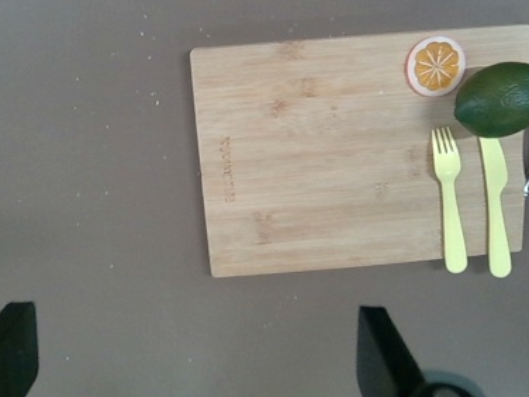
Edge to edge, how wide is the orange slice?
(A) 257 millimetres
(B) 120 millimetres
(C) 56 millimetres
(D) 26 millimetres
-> C
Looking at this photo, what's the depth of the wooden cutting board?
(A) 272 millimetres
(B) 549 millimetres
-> B
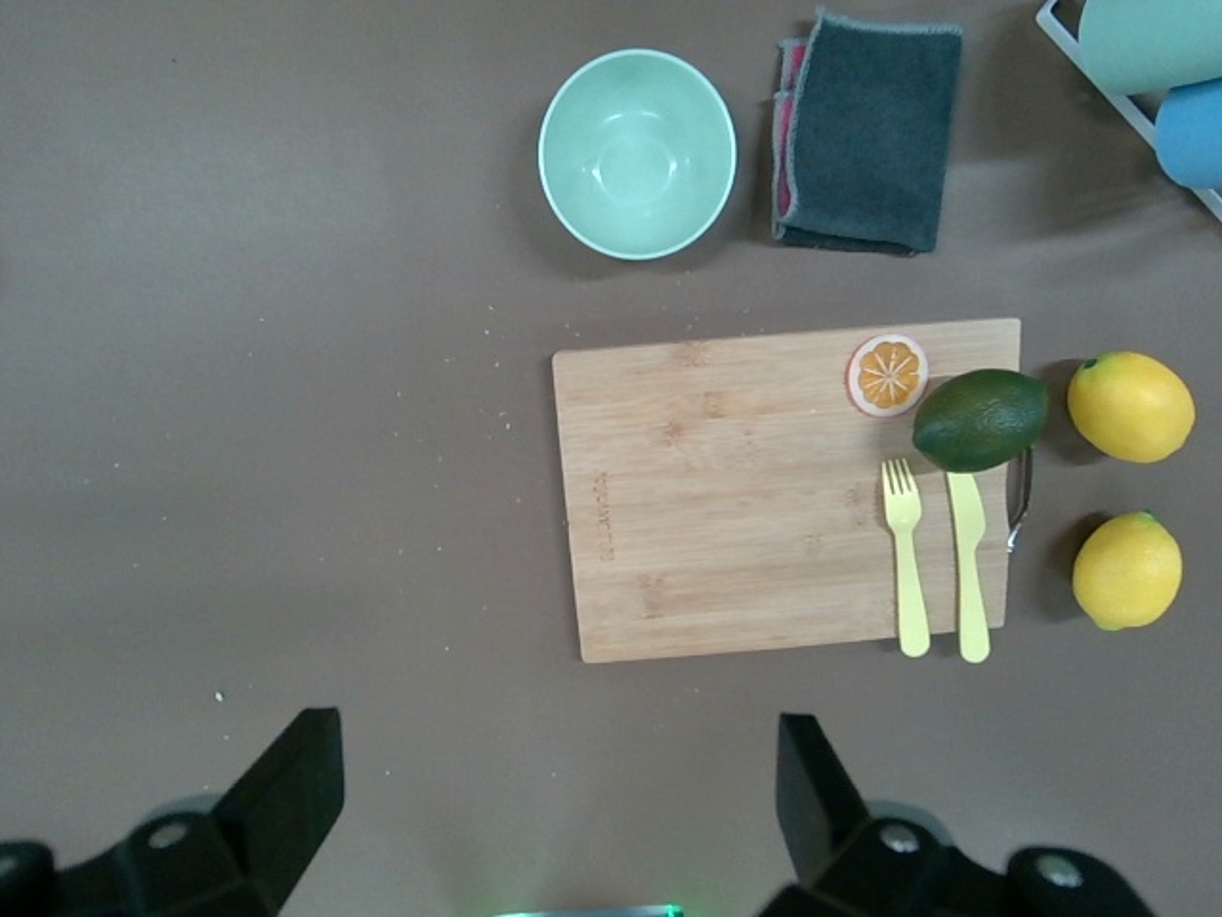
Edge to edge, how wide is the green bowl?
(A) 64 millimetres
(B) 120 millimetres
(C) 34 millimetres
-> B
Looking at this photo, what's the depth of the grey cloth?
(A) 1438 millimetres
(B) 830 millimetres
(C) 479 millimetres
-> C
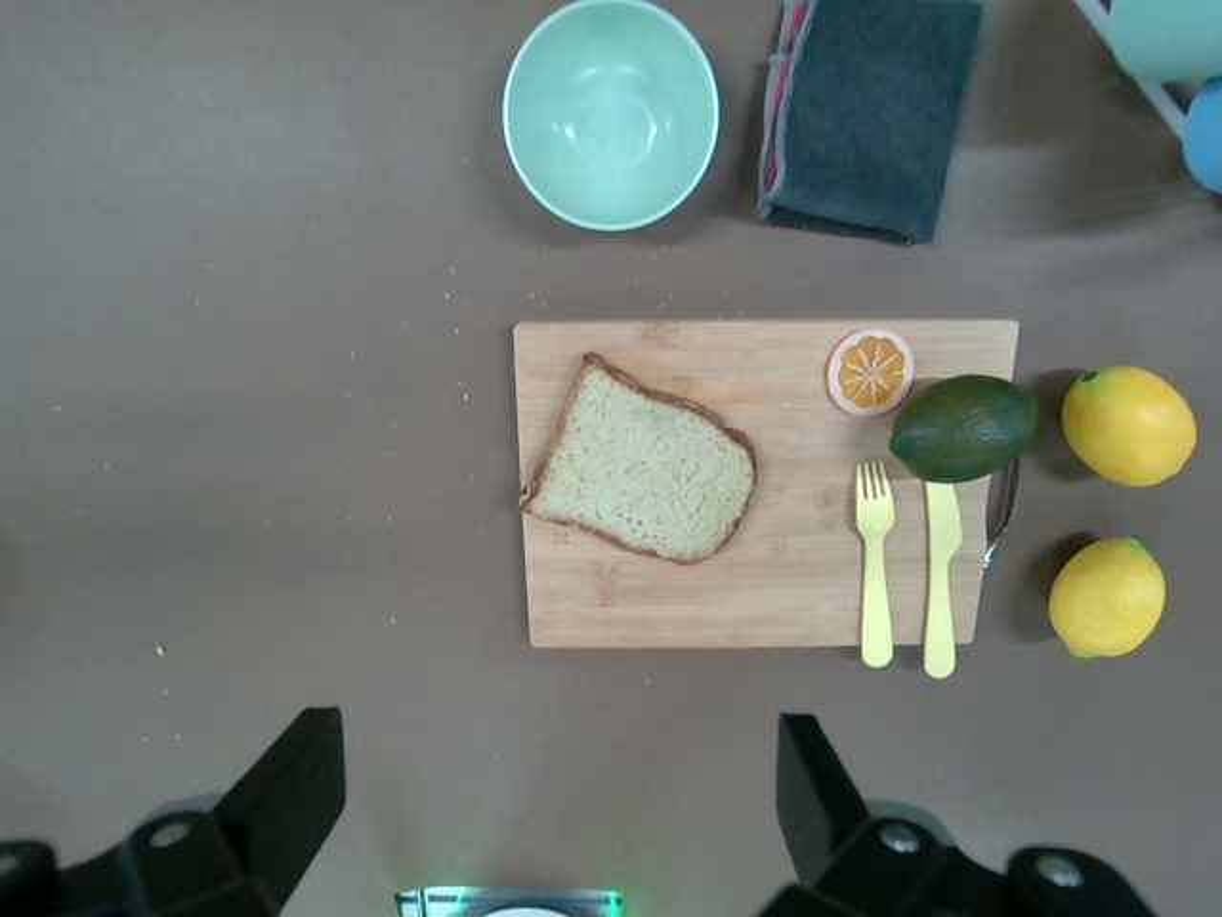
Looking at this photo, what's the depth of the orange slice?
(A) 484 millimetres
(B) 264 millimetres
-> A
